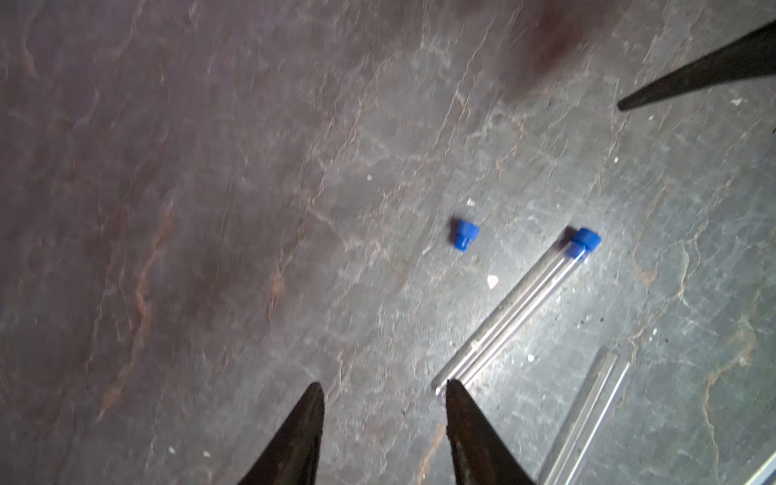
Give the lateral move that would center the gripper on the test tube at column 545, row 277. Give it in metres. Answer: The arm's lateral step to align the jaws with the test tube at column 545, row 277 is 0.123 m right.
How much space is there between your fingertips and the blue stopper at column 467, row 231? Give it in metres. Answer: The blue stopper at column 467, row 231 sits 0.138 m from the gripper's fingertips.
Along the line the hand is pointing, how far ahead of the fingertips does the test tube at column 545, row 277 lie? Give it in metres. Answer: Along where the gripper points, the separation between its tips and the test tube at column 545, row 277 is 0.114 m.
